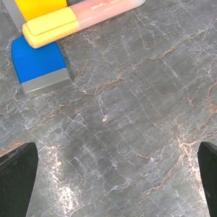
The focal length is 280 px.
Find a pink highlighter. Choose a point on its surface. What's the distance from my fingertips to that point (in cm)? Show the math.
Where the fingertips would meet: pixel (117, 150), depth: about 14.9 cm
Pink highlighter: pixel (101, 8), depth: about 25.0 cm
Forward = object depth - fingertip depth = 25.0 - 14.9 = 10.1 cm
Right of the fingertips: about -1.6 cm
Down from the fingertips: about -11.5 cm
Total distance = sqrt(forward^2 + right^2 + down^2) = sqrt(10.1^2 + (-1.6)^2 + (-11.5)^2) = 15.4 cm
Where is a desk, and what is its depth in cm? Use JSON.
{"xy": [166, 121], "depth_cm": 26.9}
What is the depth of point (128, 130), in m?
0.266
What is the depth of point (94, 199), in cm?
25.9
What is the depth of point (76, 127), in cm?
26.3
